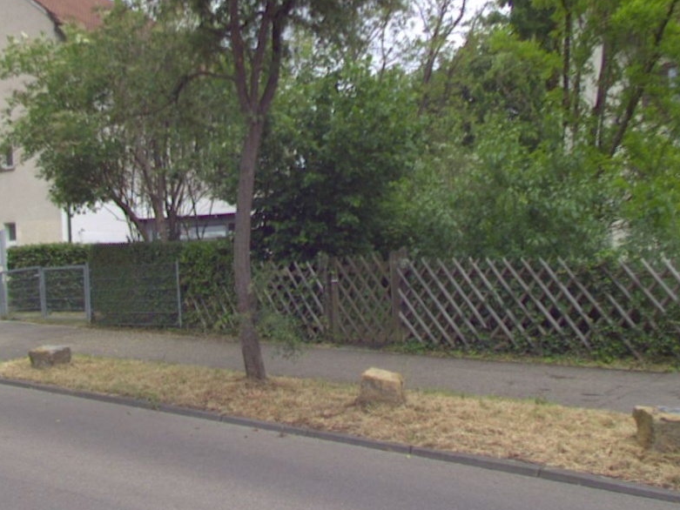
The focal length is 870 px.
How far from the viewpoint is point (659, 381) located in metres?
9.22

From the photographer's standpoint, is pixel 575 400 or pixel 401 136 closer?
pixel 575 400

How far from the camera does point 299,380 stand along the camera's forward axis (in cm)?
966

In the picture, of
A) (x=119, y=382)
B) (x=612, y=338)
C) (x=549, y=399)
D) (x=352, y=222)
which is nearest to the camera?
(x=549, y=399)

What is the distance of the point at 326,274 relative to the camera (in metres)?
12.4

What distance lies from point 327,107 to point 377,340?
10.9 ft

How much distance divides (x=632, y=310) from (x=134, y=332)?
27.4 ft

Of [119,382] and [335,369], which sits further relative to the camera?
[335,369]

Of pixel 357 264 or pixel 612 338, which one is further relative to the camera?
pixel 357 264

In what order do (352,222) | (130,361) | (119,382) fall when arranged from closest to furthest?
(119,382)
(130,361)
(352,222)

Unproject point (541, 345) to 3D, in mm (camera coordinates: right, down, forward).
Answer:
(2320, 1025, 10630)

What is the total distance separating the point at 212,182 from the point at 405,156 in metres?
3.24

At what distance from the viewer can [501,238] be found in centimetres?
1129

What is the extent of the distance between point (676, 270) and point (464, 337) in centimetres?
250

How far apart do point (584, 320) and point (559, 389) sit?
1884 millimetres

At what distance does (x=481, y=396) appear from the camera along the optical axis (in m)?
8.59

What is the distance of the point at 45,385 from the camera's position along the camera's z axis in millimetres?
9808

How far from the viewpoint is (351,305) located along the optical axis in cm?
1220

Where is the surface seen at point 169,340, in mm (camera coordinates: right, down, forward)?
(-2772, 1347, 13818)

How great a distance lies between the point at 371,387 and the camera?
9.10 m

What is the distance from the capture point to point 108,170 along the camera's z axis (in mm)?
14797

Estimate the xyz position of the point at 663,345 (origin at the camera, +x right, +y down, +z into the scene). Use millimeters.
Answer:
(3401, 928, 9824)

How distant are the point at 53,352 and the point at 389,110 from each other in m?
6.08
